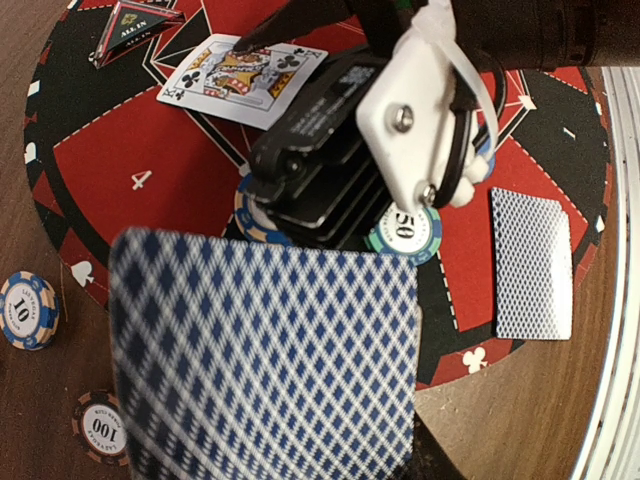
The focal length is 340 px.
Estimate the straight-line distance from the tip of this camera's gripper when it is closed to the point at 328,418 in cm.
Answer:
4.6

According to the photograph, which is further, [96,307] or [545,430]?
[545,430]

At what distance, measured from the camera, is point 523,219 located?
184mm

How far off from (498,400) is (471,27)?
0.184 metres

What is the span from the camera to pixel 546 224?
185 millimetres

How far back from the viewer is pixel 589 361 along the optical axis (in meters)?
0.177

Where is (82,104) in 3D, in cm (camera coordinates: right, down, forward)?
(-15.6, -9.2, 16.0)

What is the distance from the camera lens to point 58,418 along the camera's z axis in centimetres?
12.7

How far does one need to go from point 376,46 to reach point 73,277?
0.595 feet

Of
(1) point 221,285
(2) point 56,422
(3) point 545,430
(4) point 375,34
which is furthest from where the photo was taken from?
(3) point 545,430

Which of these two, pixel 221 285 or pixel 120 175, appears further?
pixel 120 175

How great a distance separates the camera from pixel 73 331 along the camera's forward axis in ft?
0.455

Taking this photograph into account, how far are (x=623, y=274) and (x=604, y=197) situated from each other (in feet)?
0.207

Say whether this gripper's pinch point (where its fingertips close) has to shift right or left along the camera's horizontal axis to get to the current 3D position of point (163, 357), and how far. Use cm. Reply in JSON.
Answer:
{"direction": "left", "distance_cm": 2.3}

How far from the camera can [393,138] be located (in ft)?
0.241

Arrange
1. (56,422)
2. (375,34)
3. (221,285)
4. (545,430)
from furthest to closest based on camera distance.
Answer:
(545,430) > (56,422) > (375,34) > (221,285)

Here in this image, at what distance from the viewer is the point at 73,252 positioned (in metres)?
0.144

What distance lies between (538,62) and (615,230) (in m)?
0.190

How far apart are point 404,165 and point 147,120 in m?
0.158

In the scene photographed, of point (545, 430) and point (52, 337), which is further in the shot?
point (545, 430)

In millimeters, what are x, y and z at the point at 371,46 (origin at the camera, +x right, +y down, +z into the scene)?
(16, -75, 109)

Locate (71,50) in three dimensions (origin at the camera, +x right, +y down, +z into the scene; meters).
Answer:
(-0.188, -0.145, 0.165)

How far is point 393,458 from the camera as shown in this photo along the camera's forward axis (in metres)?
0.061

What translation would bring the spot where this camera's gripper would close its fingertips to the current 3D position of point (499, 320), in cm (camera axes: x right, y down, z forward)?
(9.2, -1.4, 7.4)

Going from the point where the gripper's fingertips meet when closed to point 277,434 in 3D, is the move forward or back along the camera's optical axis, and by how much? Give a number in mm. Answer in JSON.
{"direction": "back", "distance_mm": 45}

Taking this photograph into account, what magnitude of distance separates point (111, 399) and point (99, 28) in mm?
249

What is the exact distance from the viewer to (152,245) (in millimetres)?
38
